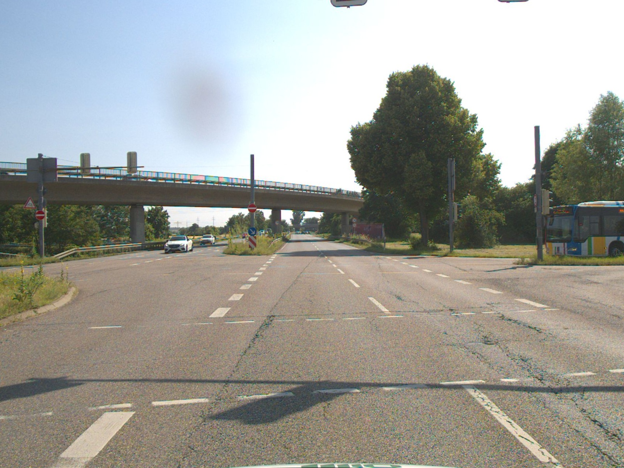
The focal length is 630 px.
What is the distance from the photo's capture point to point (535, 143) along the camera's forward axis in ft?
100

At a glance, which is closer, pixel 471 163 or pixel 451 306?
pixel 451 306

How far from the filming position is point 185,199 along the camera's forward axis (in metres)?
76.3

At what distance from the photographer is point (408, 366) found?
7295 mm

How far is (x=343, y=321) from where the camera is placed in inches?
432

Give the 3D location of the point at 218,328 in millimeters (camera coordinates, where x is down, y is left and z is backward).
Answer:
(1438, 1490, -10072)

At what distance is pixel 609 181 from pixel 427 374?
45546 millimetres

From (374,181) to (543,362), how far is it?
151 feet

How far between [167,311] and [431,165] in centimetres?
3918

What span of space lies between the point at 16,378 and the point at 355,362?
12.2ft

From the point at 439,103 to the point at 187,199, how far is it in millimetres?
36270

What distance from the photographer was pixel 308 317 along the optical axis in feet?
37.5

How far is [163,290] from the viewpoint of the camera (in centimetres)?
1668

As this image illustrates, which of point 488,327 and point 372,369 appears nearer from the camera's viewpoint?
point 372,369

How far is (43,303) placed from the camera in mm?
12463

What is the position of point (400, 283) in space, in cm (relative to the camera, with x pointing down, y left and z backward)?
(143, -269, -1906)

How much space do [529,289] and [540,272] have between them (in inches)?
312

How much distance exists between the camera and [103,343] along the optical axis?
862cm

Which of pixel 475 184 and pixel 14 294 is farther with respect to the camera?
pixel 475 184

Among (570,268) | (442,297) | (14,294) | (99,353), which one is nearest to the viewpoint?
(99,353)

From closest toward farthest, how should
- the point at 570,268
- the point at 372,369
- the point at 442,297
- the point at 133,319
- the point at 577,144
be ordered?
the point at 372,369 < the point at 133,319 < the point at 442,297 < the point at 570,268 < the point at 577,144

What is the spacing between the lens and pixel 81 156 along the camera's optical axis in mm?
41453

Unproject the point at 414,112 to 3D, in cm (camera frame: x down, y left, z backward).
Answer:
(-930, -823, -5057)
